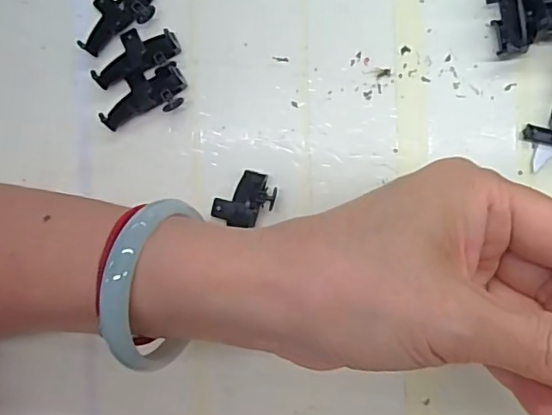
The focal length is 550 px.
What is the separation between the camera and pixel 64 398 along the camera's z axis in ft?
0.878

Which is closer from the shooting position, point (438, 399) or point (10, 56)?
point (438, 399)

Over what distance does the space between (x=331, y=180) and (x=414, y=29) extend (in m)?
0.076

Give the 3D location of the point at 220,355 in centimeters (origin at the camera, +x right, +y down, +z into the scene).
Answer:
(-2.4, 6.4, 24.8)

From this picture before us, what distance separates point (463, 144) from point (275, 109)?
3.31 inches

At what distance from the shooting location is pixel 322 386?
247mm

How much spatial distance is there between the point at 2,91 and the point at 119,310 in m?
0.156

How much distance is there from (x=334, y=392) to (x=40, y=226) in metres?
0.140

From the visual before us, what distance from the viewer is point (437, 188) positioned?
0.169 m

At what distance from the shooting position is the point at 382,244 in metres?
0.160

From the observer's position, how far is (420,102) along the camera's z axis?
0.234 m

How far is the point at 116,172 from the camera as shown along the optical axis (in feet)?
0.850

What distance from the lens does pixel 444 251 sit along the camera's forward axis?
0.161m

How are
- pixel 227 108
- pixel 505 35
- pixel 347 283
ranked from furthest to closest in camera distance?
pixel 227 108
pixel 505 35
pixel 347 283

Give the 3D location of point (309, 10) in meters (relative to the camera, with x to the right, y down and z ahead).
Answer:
(0.015, -0.089, 0.241)

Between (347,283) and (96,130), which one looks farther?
(96,130)

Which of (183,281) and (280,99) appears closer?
(183,281)

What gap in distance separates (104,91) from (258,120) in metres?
0.075

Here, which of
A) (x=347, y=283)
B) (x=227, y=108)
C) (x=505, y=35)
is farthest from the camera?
(x=227, y=108)

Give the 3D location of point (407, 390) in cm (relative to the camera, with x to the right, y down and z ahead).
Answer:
(5.7, 7.8, 24.0)

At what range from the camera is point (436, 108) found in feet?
0.761

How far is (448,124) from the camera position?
232mm
